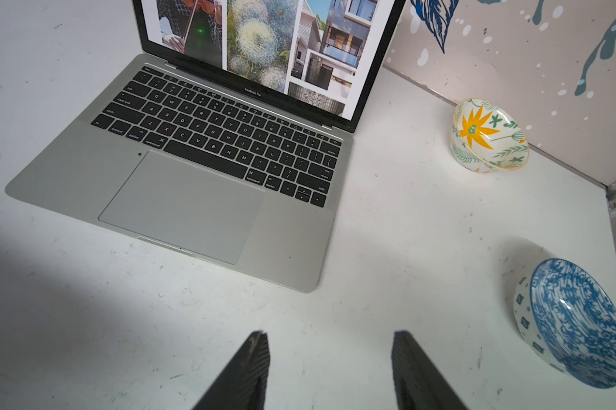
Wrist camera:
1. Is the fingertip distance to the laptop shorter than 600 millimeters? Format: JSON
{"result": true}
